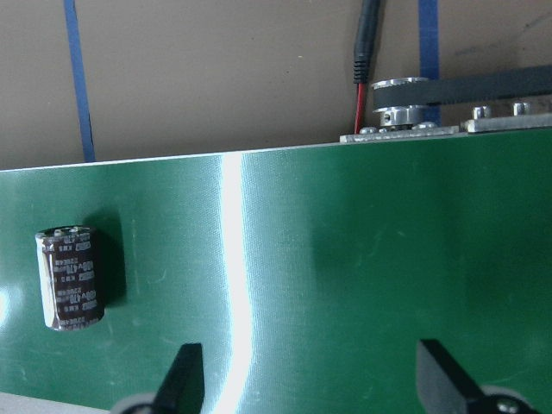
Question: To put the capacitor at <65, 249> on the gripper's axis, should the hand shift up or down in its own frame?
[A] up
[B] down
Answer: [A]

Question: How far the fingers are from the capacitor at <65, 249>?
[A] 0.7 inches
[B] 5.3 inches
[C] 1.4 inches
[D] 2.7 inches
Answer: [B]

